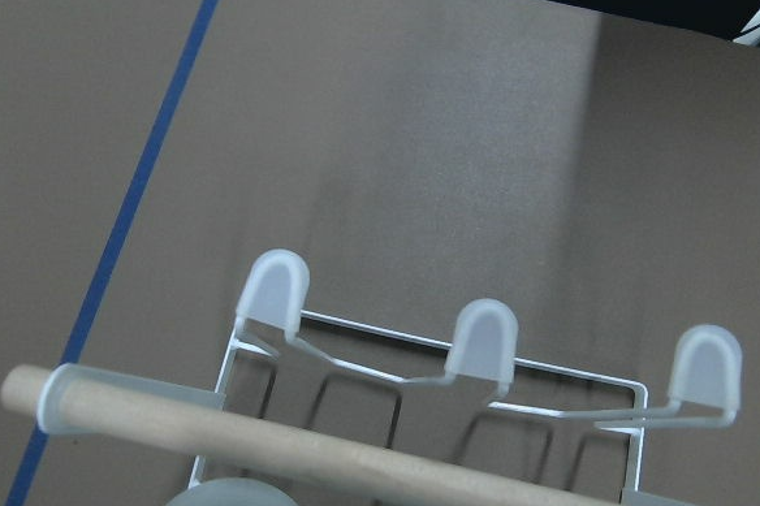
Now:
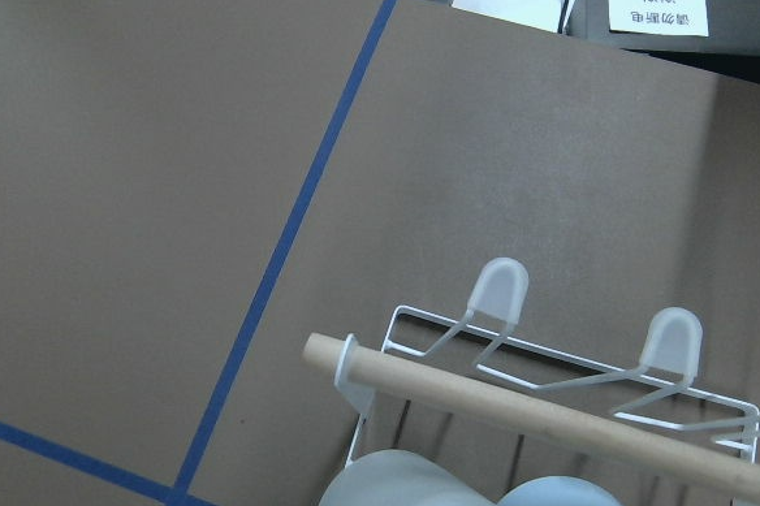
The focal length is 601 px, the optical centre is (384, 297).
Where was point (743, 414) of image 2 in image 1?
[633, 398]
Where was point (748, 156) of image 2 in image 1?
[636, 104]
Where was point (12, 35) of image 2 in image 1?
out of view
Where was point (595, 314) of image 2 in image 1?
[469, 292]
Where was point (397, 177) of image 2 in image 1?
[245, 150]
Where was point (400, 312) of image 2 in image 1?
hidden
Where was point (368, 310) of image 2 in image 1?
[216, 305]
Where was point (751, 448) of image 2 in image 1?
[641, 434]
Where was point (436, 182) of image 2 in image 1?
[290, 153]
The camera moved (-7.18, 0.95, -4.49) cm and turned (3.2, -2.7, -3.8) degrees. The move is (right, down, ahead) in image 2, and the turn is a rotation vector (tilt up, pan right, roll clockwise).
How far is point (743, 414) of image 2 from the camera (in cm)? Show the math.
In image 1: (633, 398)
Lens distortion: small
Without the rotation = (633, 398) rotated by (-3.2, 2.7, 3.8) degrees = (661, 453)
Parallax in x = 661 - 743 = -82 px
Pixels from centre = 661 - 384 = 277 px
Depth = (focal length · move right - pixels from centre · move ahead) / parallax = (601 · (-7.18) - 277 · (-4.49)) / (-82) = (-4315.18 - (-1243.73)) / (-82) = -3071.45 / (-82) = 37.5 cm
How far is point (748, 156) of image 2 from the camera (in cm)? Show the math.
In image 1: (636, 104)
Lens distortion: small
Without the rotation = (636, 104) rotated by (-3.2, 2.7, 3.8) degrees = (677, 155)
Parallax in x = 677 - 748 = -71 px
Pixels from centre = 677 - 384 = 293 px
Depth = (focal length · move right - pixels from centre · move ahead) / parallax = (601 · (-7.18) - 293 · (-4.49)) / (-71) = (-4315.18 - (-1315.57)) / (-71) = -2999.61 / (-71) = 42.2 cm
